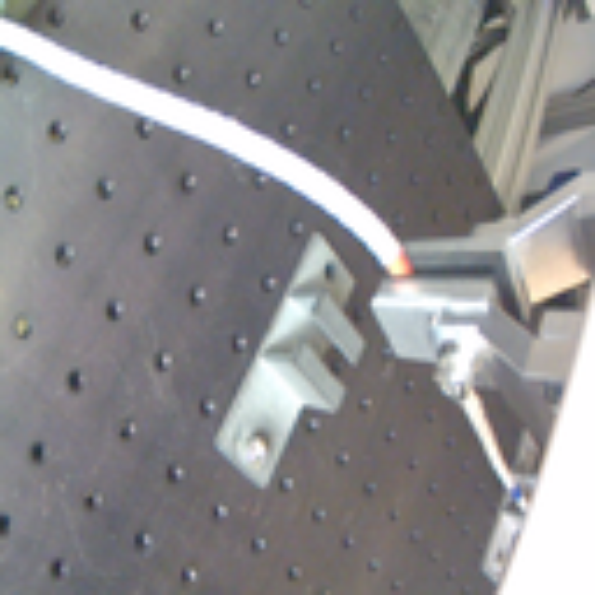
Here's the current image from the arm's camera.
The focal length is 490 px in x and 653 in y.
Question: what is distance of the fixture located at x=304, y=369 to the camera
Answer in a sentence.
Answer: The distance between the lens and the fixture located at x=304, y=369 is 19.3 centimetres.

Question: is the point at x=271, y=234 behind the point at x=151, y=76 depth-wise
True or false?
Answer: True

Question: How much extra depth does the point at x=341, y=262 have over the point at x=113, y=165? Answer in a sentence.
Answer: Along the optical axis, the point at x=341, y=262 is offset behind the point at x=113, y=165 by 6.1 centimetres.

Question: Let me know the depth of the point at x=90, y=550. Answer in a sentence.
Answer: The camera sees the point at x=90, y=550 at a depth of 16.7 centimetres.

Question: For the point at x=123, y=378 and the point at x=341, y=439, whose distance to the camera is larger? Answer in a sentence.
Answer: When the point at x=123, y=378 and the point at x=341, y=439 are compared by camera distance, the farther is the point at x=341, y=439.

